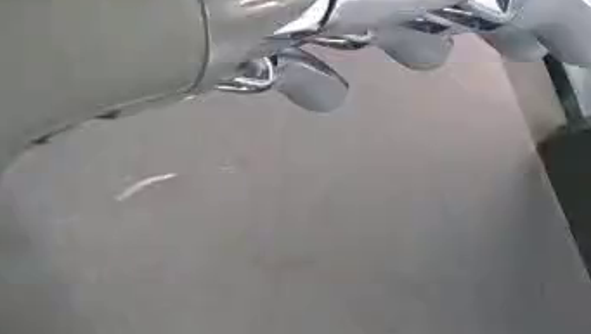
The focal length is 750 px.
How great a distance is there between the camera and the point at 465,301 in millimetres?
299

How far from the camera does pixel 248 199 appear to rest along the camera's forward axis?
24.3 centimetres

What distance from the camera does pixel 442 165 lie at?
31.4cm

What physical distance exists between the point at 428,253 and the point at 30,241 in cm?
15.3

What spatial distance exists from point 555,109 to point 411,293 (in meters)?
0.169

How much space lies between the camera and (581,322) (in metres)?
0.351

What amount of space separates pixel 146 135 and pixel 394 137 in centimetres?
10.9

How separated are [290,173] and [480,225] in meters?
0.105

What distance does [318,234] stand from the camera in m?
0.258

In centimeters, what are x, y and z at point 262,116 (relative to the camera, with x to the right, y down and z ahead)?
(-1.0, -1.6, 25.7)

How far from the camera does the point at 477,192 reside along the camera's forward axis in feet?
1.065

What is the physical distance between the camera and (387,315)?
268 mm

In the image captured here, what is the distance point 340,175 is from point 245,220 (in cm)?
4.8

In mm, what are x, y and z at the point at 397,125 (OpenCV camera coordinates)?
(42, -17, 303)

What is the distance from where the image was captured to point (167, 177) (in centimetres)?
22.7

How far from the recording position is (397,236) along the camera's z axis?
284 millimetres

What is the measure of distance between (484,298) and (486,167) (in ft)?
0.206

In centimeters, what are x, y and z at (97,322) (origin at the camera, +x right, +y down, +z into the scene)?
(-4.9, 4.0, 19.9)
